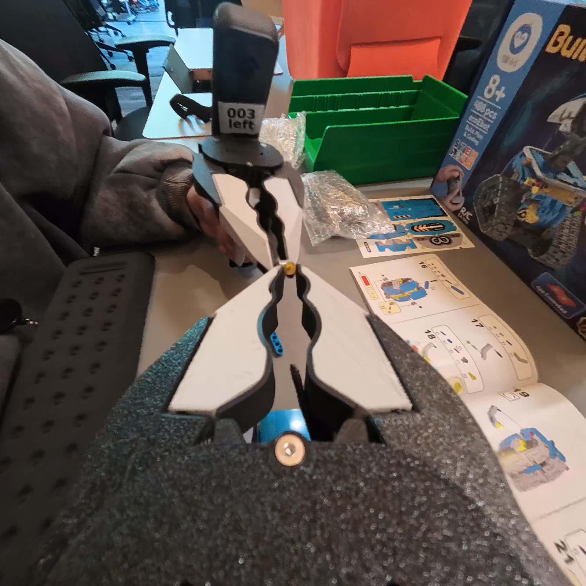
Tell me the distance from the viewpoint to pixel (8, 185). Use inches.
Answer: 9.4 inches
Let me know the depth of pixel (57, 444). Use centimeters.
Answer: 18.8 centimeters
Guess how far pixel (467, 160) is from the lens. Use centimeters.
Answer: 35.3 centimeters
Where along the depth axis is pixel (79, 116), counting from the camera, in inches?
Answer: 11.6 inches
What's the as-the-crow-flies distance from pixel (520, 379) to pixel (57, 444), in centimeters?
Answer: 40.4 centimeters
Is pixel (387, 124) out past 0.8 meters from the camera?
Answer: no
